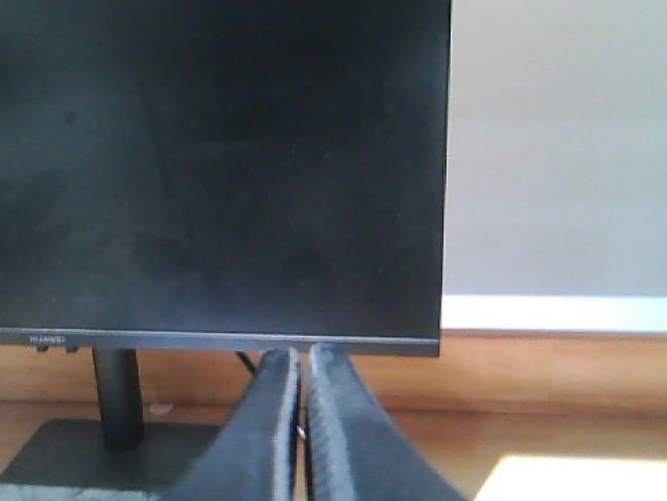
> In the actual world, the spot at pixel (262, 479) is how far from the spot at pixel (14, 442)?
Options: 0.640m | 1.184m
0.640m
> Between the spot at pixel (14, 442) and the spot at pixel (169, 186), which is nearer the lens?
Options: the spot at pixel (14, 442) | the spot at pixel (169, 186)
the spot at pixel (169, 186)
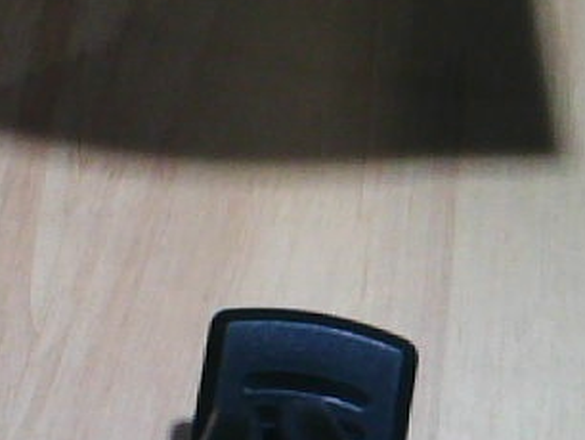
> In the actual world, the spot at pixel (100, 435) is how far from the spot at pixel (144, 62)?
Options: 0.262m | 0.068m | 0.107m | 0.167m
0.107m
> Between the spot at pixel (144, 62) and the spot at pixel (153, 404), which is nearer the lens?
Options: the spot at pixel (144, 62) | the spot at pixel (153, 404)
the spot at pixel (153, 404)
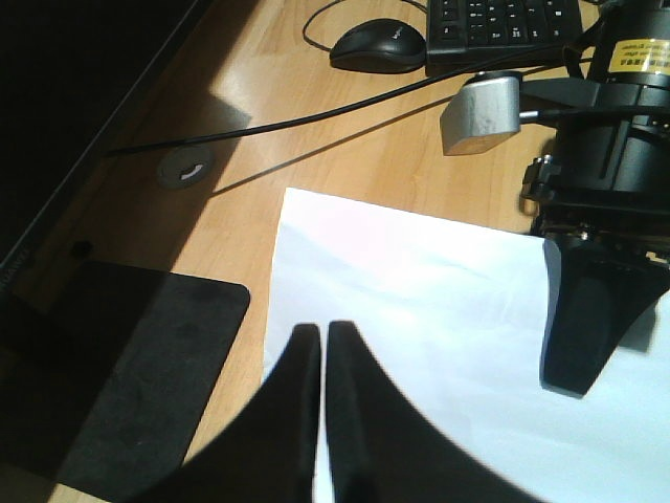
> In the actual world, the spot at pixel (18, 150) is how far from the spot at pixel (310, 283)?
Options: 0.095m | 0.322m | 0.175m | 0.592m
0.175m
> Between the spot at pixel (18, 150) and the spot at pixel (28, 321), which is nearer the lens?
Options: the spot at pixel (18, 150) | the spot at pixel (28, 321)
the spot at pixel (18, 150)
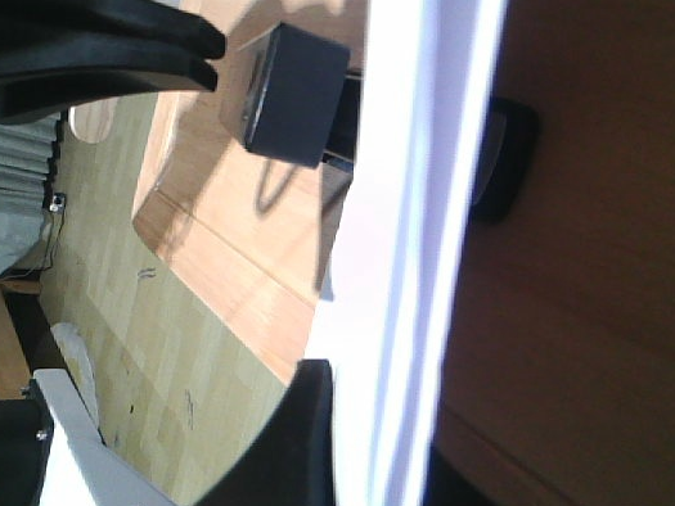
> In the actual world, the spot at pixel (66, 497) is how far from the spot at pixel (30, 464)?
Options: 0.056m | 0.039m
0.039m
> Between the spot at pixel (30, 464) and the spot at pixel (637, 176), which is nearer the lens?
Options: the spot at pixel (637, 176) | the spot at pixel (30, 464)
the spot at pixel (637, 176)
